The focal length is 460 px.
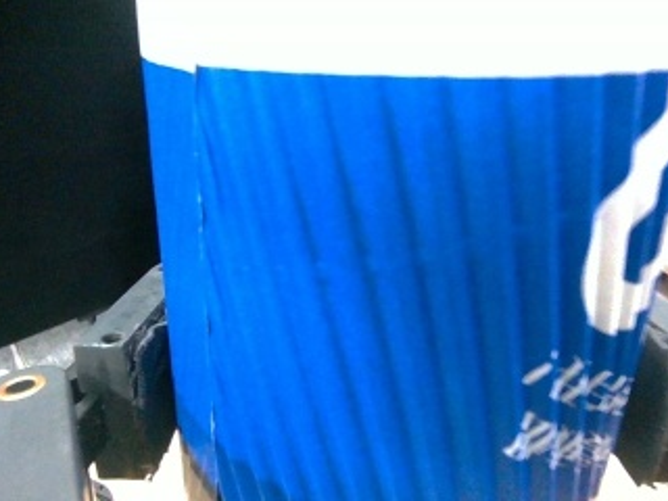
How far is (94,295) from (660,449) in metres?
1.542

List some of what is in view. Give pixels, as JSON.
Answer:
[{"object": "upturned blue cup", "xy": [395, 291]}]

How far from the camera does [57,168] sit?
3.791ft

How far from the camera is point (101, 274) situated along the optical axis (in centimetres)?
137.6

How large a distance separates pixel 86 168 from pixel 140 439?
1325 millimetres

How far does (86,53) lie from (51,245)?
516mm

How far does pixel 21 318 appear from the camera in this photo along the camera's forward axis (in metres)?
1.269

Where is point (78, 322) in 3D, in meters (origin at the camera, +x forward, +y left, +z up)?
(1.399, 0.791, -0.223)

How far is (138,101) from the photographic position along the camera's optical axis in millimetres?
1221

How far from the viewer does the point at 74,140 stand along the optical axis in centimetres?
115.5

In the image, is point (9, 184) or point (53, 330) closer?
point (9, 184)

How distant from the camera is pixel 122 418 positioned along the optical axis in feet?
0.224

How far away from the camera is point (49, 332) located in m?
1.340

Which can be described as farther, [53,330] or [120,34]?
[53,330]

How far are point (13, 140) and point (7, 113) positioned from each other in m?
0.064

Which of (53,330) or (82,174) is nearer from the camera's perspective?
(82,174)

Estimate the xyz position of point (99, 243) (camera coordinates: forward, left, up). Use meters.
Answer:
(1.324, 0.687, 0.022)

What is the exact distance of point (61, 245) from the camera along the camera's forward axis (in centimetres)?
125.2
